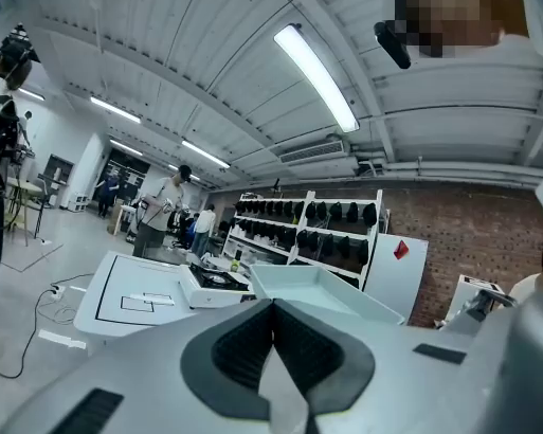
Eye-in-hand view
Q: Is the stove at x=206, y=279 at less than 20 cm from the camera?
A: Nope
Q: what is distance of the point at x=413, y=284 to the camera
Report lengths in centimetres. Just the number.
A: 115.3
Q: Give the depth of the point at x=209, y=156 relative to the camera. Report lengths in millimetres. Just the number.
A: 3354
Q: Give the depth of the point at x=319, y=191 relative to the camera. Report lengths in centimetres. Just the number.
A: 305.7
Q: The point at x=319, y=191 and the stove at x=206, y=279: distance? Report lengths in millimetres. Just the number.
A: 2852
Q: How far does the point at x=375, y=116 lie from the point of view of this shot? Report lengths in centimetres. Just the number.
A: 142.2
